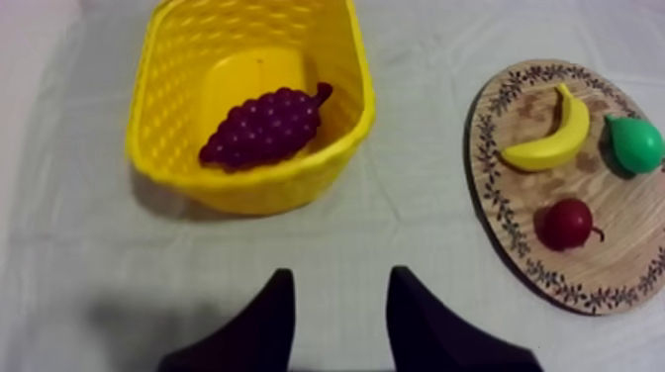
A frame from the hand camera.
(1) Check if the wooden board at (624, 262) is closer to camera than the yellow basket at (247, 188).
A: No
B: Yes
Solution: A: No
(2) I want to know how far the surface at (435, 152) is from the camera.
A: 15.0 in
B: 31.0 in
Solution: A: 15.0 in
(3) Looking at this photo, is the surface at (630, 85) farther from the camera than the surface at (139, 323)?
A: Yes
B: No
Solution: A: Yes
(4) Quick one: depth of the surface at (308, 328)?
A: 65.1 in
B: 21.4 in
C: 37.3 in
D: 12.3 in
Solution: D: 12.3 in
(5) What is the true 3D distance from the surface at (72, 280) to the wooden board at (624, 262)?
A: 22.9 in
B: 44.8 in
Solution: A: 22.9 in
